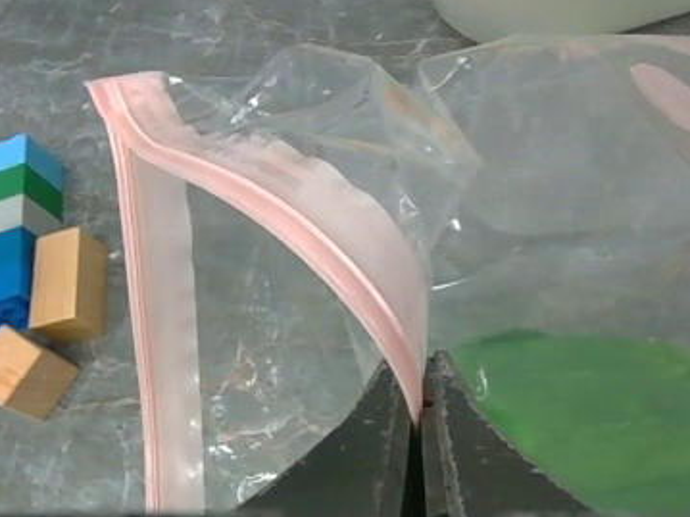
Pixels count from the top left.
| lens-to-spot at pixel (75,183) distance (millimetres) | 468 |
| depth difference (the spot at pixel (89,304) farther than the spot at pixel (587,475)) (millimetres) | 180 |
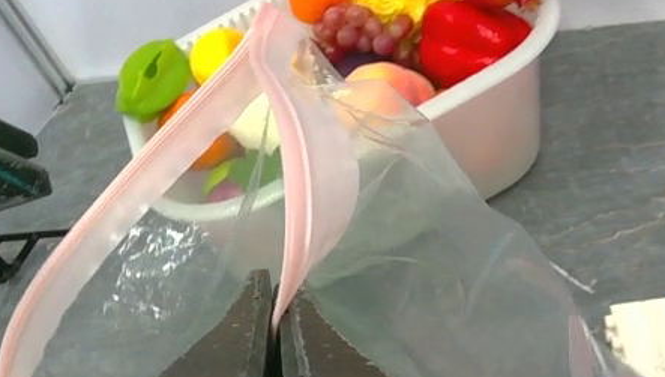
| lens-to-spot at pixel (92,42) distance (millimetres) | 974 |
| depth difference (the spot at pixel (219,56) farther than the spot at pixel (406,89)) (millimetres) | 125 |
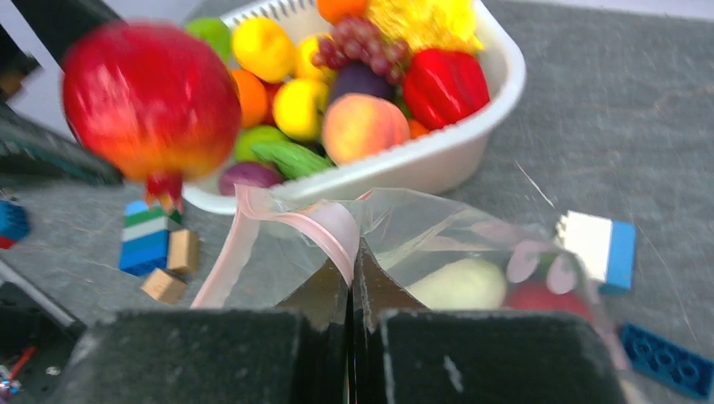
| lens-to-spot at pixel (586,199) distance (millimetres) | 396 |
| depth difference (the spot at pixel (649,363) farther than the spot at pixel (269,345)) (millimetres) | 272 |
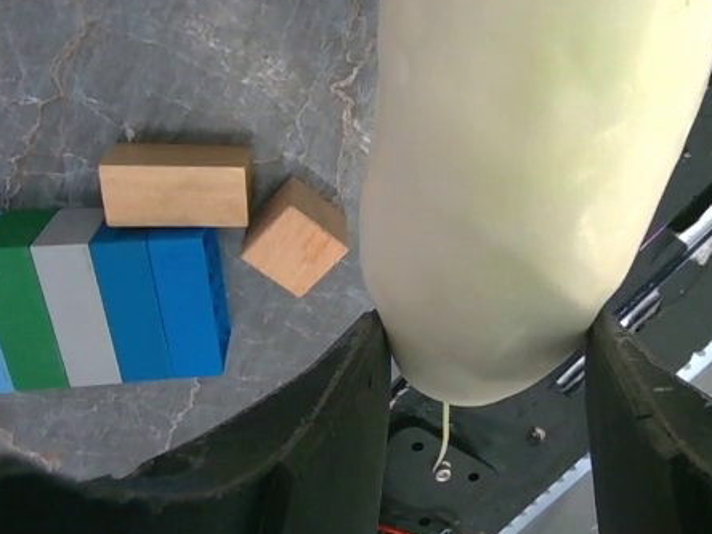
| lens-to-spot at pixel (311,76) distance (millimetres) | 272 |
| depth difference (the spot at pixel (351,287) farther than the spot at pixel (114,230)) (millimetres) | 43 |
